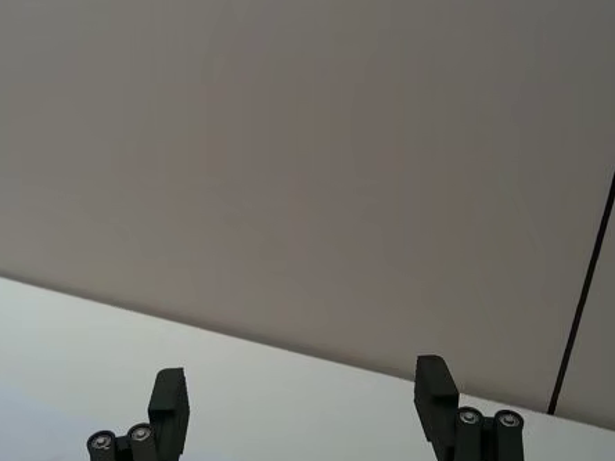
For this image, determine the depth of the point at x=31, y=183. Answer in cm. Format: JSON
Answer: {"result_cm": 52.3}
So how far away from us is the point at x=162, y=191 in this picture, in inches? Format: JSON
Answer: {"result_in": 18.7}
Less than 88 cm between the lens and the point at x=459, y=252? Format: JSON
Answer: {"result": true}
